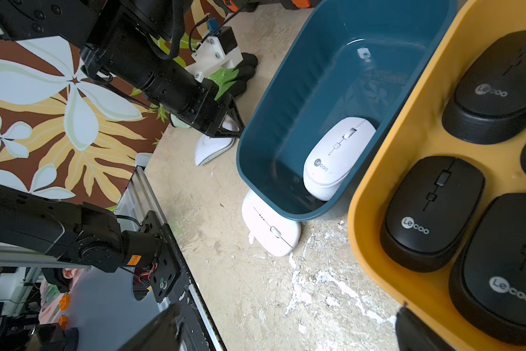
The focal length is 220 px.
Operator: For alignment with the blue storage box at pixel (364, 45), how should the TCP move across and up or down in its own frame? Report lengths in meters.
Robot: 0.103 meters to the right, then 0.123 meters up
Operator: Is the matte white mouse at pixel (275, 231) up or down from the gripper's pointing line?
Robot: down
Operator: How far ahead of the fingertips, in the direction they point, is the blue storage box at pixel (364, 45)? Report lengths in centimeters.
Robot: about 27.6 centimeters
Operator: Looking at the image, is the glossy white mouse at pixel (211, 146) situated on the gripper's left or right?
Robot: left
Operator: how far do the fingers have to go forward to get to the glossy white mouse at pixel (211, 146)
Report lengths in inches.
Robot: about 13.3 inches
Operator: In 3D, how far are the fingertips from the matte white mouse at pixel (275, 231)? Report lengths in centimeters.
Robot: about 17.9 centimeters
